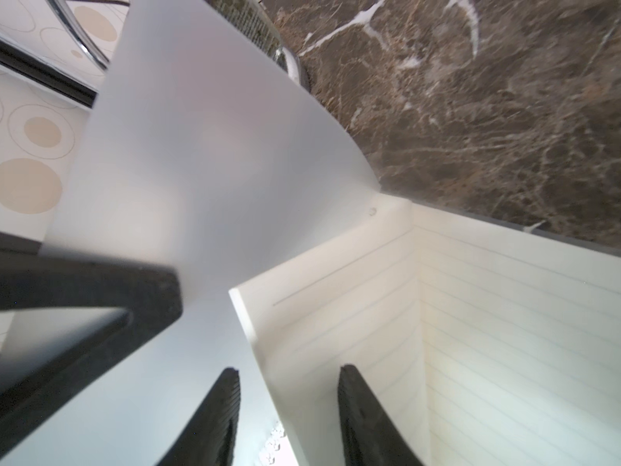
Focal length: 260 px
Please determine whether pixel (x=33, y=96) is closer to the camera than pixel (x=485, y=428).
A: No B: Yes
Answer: A
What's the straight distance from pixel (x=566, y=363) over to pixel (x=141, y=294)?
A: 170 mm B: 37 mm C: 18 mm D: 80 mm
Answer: A
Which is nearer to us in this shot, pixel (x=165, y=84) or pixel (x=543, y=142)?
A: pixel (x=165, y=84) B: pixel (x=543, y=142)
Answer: A
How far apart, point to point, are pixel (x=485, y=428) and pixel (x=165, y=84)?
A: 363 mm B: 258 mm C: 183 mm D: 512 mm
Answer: C
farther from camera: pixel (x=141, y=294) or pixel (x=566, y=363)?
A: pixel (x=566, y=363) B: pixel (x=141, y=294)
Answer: A
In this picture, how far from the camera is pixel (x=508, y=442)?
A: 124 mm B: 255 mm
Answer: A
